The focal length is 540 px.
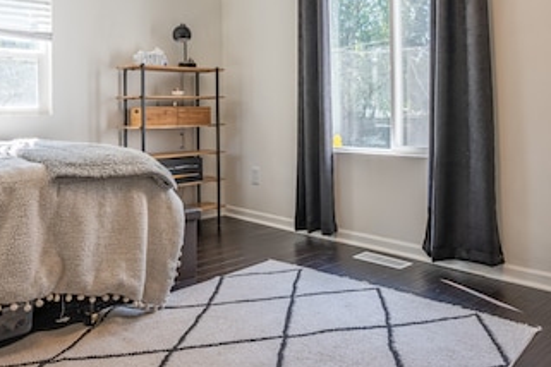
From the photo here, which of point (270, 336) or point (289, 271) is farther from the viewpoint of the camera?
point (289, 271)

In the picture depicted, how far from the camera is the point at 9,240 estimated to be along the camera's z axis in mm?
1962

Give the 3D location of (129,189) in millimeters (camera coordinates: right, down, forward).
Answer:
(-613, 19, 2263)

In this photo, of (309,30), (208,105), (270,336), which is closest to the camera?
(270,336)

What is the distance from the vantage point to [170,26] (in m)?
4.22

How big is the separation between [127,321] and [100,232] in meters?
0.42

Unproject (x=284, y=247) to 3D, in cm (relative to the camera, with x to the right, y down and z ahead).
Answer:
(5, 40, 354)

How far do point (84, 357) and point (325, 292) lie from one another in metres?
1.15

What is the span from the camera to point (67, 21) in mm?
3664

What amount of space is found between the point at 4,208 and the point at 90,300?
0.53m

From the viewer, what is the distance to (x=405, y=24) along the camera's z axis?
326cm

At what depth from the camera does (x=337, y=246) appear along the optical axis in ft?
11.7

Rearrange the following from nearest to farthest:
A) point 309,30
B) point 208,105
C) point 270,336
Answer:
point 270,336
point 309,30
point 208,105

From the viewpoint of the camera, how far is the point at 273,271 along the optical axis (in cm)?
302

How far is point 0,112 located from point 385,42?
8.36ft

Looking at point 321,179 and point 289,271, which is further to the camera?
point 321,179

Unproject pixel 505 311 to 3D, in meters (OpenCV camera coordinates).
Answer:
(1.01, 0.55, 2.50)

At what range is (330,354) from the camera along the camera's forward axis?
6.81 feet

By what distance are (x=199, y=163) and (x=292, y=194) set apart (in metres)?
0.77

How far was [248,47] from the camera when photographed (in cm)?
429

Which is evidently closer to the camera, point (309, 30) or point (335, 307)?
point (335, 307)

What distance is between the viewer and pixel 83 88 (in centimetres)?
380

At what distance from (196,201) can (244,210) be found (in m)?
0.40
